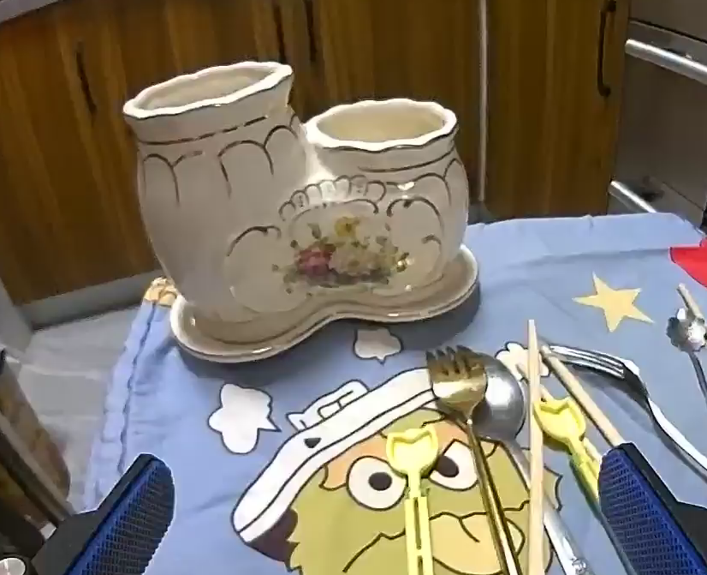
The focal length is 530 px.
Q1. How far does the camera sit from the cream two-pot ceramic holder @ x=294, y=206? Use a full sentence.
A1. In this image, the depth of the cream two-pot ceramic holder @ x=294, y=206 is roughly 24.4 cm.

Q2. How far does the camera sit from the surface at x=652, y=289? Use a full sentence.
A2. In this image, the depth of the surface at x=652, y=289 is roughly 31.4 cm.

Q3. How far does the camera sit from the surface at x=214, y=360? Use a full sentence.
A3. In this image, the depth of the surface at x=214, y=360 is roughly 27.4 cm.

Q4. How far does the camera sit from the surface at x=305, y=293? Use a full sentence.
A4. In this image, the depth of the surface at x=305, y=293 is roughly 27.8 cm.

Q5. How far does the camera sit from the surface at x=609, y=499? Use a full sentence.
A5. In this image, the depth of the surface at x=609, y=499 is roughly 9.8 cm.

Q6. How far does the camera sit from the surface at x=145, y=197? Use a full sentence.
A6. In this image, the depth of the surface at x=145, y=197 is roughly 23.9 cm.

